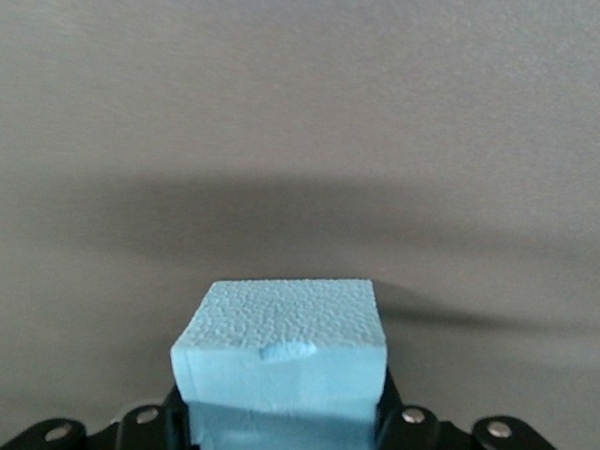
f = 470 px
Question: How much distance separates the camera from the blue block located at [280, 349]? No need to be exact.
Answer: ~13 cm

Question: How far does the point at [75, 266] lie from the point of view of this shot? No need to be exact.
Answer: ~20 cm

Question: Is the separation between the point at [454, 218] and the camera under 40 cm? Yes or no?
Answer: Yes

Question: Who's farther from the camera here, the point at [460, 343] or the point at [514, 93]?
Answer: The point at [460, 343]

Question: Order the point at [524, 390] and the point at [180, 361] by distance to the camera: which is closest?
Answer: The point at [180, 361]

